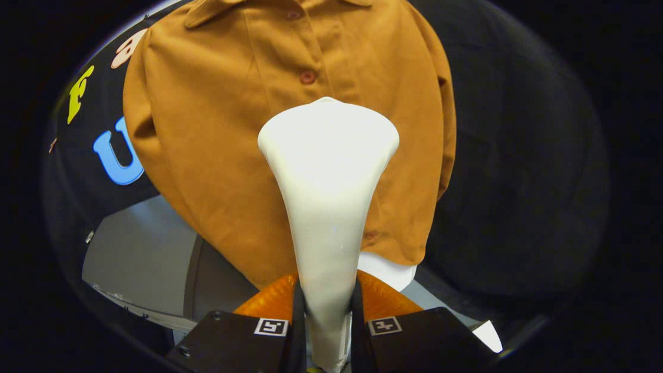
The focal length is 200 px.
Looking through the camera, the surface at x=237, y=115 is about 15.8 cm away.
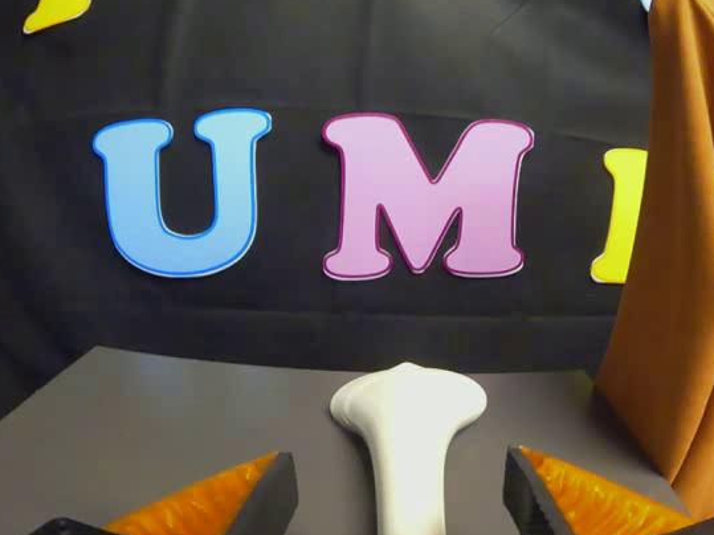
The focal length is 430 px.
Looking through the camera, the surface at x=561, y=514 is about 9.0 cm away.
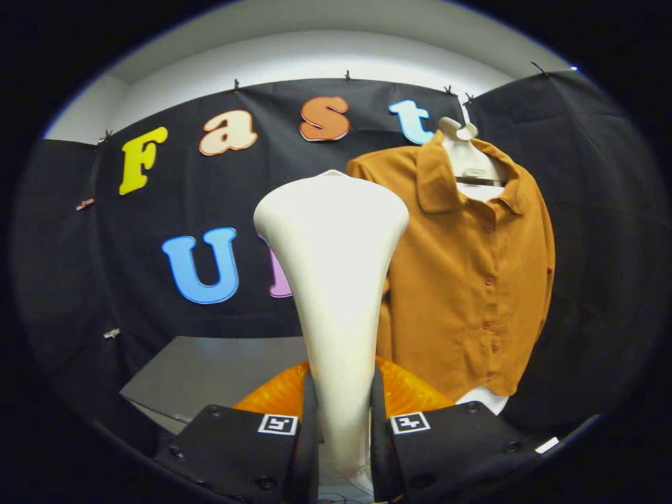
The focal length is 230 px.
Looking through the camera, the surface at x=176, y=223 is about 73.3 cm away.
